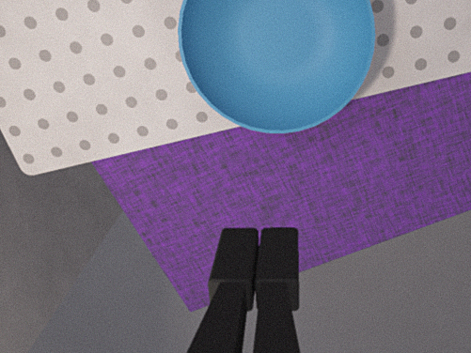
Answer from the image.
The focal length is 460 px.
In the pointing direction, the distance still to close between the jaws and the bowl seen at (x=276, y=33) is 32.5 centimeters.
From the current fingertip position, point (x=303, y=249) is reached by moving 2.0 centimeters right, 23.4 centimeters down and 32.7 centimeters forward.
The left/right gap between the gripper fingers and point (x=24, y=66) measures 24.6 centimeters left.
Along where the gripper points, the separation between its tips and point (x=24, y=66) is 32.6 centimeters.
